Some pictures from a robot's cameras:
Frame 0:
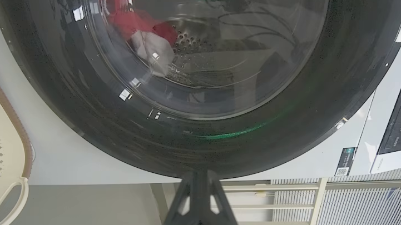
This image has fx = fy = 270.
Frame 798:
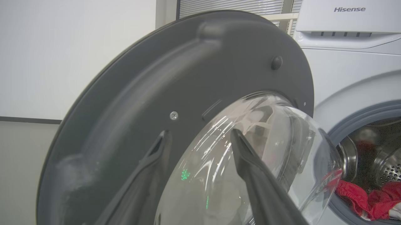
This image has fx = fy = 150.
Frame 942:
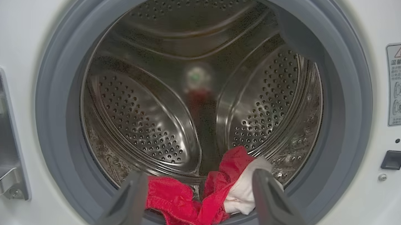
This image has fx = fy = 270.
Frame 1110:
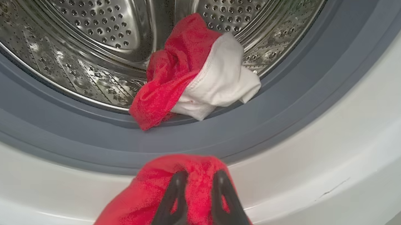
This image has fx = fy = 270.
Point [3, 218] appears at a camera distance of 230 mm.
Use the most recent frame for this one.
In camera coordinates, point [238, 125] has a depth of 229 mm.
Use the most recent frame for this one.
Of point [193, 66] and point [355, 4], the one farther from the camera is point [193, 66].
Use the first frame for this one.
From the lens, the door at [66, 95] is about 372 mm away.
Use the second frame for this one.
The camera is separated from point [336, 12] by 300 mm.
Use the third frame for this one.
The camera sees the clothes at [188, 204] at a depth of 369 mm.
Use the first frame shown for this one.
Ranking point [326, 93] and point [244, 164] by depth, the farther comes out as point [244, 164].
